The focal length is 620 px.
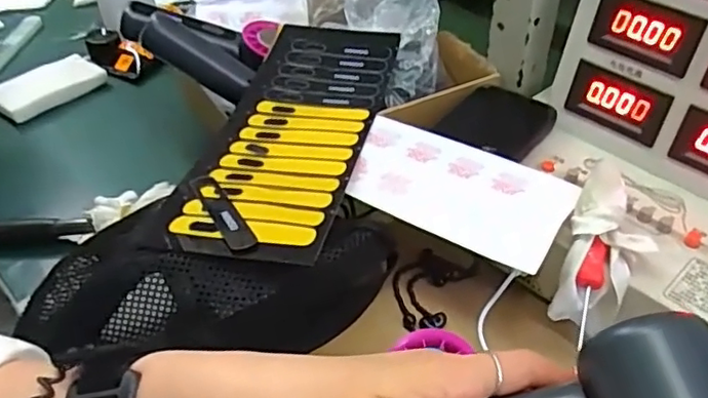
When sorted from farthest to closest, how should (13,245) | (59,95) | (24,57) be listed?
(24,57)
(59,95)
(13,245)

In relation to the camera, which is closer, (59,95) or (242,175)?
(242,175)

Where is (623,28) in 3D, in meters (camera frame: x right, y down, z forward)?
(0.196, -0.124, 0.446)

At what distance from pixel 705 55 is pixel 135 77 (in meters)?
0.552

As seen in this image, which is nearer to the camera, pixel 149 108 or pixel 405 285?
pixel 405 285

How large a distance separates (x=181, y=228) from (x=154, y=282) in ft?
0.122

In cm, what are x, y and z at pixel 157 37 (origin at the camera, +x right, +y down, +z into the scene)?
(-15.6, -12.9, 52.7)

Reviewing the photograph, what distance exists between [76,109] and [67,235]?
0.679ft

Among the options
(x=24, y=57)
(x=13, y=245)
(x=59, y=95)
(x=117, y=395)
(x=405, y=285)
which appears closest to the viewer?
(x=117, y=395)

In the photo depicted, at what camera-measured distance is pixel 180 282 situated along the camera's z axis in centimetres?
38.3

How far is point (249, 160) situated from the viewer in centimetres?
46.4

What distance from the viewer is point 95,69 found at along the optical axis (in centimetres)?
69.5

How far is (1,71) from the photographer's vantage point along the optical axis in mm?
708

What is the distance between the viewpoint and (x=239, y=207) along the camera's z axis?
415 millimetres

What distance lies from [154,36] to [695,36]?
0.409 meters

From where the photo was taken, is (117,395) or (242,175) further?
(242,175)

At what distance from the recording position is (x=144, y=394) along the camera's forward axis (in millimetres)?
255

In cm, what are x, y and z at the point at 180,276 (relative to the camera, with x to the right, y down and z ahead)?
(-10.3, 4.7, 38.3)

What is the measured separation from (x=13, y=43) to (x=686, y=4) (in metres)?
0.703

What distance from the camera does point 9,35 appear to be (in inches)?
30.31

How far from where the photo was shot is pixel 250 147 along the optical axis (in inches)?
18.74

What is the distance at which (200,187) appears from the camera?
1.413 ft

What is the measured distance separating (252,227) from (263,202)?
2.7 cm
